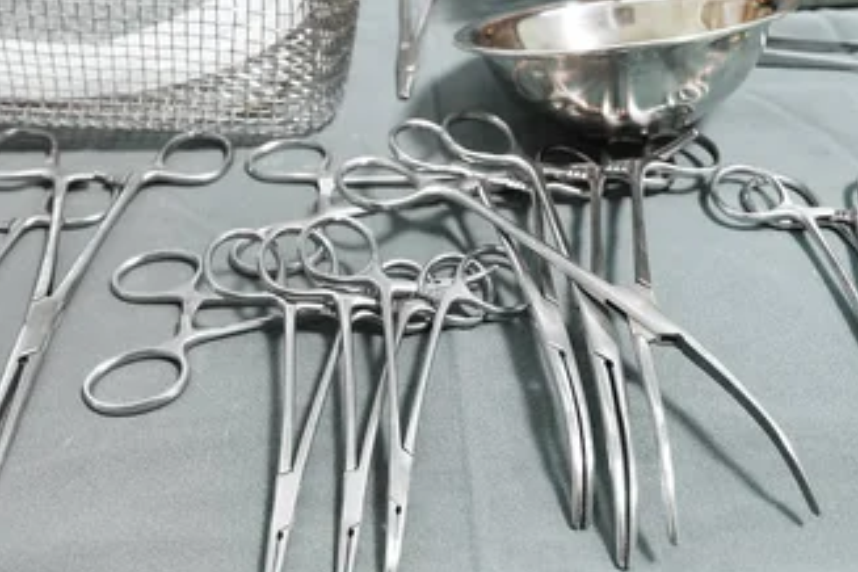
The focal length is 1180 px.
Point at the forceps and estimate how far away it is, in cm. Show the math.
Location: (583, 279)
Edges: (352, 158), (819, 510)
Size in pixels = sqrt((819 - 352)**2 + (510 - 158)**2) = 585 px
True size ~ 20.0 cm
Distance from the camera = focal length * true size / size in pixels = 1180 * 20.0 / 585 = 40.3 cm
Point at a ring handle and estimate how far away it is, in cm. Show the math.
Location: (132, 360)
Edges: (82, 397), (187, 363)
Size in pixels = sqrt((187 - 82)**2 + (397 - 363)**2) = 110 px
True size ~ 4.0 cm
Distance from the camera = focal length * true size / size in pixels = 1180 * 4.0 / 110 = 42.9 cm
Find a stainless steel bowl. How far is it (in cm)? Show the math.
Location: (628, 56)
Edges: (460, 45), (762, 45)
Size in pixels = 762 - 460 = 302 px
True size ~ 12.4 cm
Distance from the camera = focal length * true size / size in pixels = 1180 * 12.4 / 302 = 48.5 cm
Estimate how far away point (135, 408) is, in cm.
40.9
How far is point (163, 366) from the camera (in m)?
0.43
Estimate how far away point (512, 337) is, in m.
0.44
